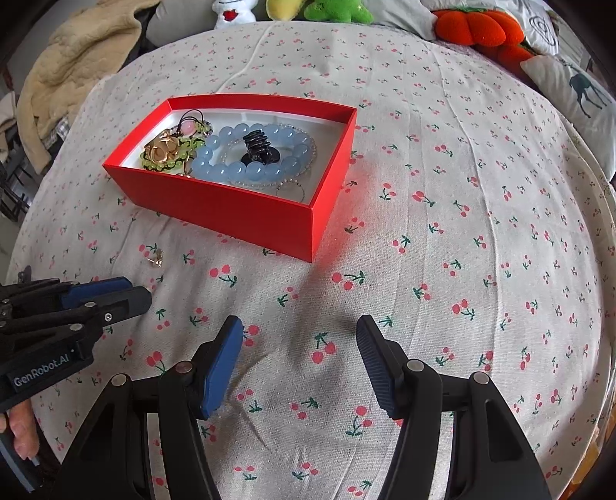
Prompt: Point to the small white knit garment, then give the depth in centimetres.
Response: I don't see the small white knit garment anywhere in the frame.

Prompt: How far off is the spot at column 203, row 232 from whoever took this picture?
Response: about 16.2 cm

Prompt: In this picture, how far from the camera is the red box at column 239, row 215?
Response: about 12.7 cm

